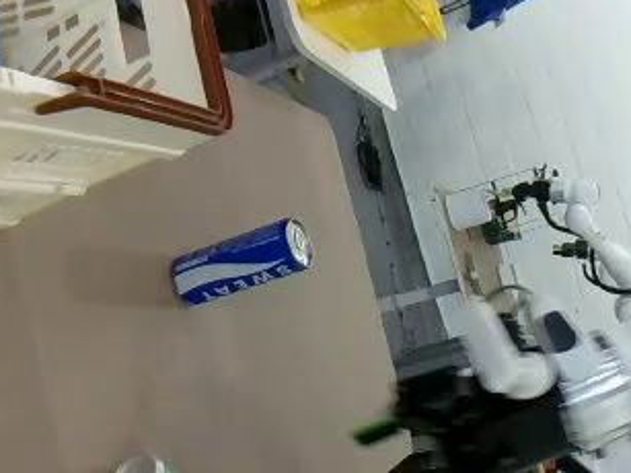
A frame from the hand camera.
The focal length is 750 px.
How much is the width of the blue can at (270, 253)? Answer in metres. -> 0.049
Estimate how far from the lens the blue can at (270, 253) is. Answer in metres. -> 0.690
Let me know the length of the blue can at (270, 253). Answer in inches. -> 5.5
